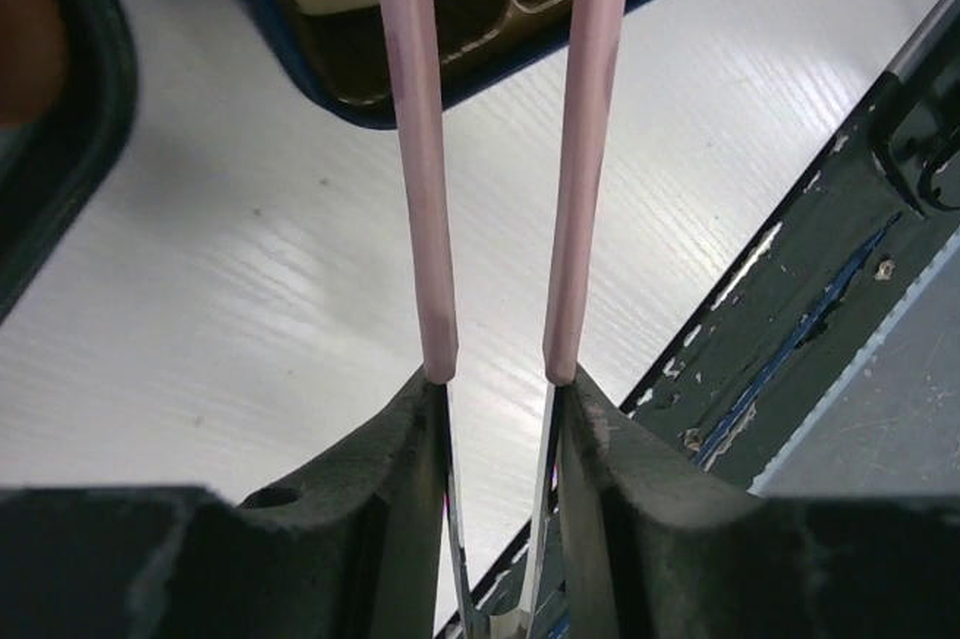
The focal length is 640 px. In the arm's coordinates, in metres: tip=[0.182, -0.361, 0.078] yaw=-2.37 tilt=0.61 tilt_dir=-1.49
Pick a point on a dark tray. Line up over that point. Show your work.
Dark tray: pixel (5, 181)
Spot straight below the gripper: (415, 266)
Offset right in the picture ≈ -0.100 m
Offset up in the picture ≈ 0.041 m
Picture right, in the arm's axes = (cos(yaw), sin(yaw)) = (cos(-2.37), sin(-2.37)) = (-0.717, -0.697)
Picture up, in the arm's axes = (-sin(yaw), cos(yaw)) = (0.697, -0.717)
Move = offset right × picture right + offset up × picture up = -0.100 × (-0.717, -0.697) + 0.041 × (0.697, -0.717) = (0.100, 0.040) m
Target = tip + move = (0.182, -0.361) + (0.100, 0.040) = (0.282, -0.321) m
Length of the move = √(0.100² + 0.040²) = 0.108 m
Lined up to begin with (within 0.02 m)? 0.108 ≥ 0.02, so no
